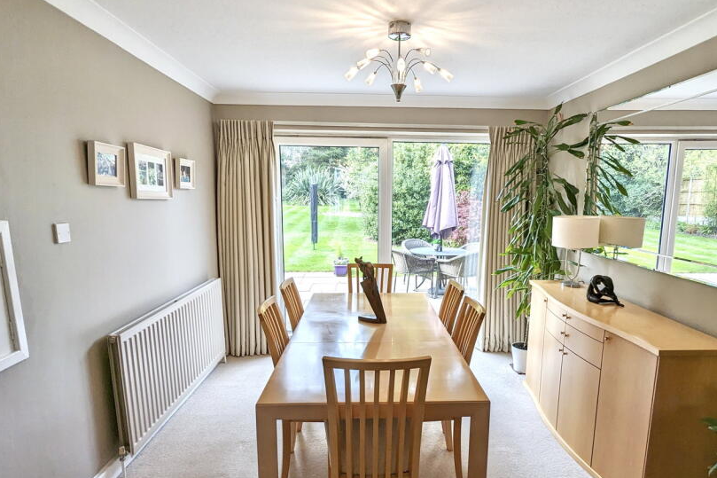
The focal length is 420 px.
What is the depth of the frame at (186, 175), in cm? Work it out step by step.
Opposite edges: (185, 158), (185, 190)
True span ≈ 24.2 cm
Apparent span = 190 − 158 = 32 px
Depth = focal length × true span ÷ apparent span = 420 × 24.2 ÷ 32 = 317.6 cm
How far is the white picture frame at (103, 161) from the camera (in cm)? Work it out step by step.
Opposite edges: (105, 142), (105, 187)
True span ≈ 23.7 cm
Apparent span = 187 − 142 = 45 px
Depth = focal length × true span ÷ apparent span = 420 × 23.7 ÷ 45 = 221.2 cm
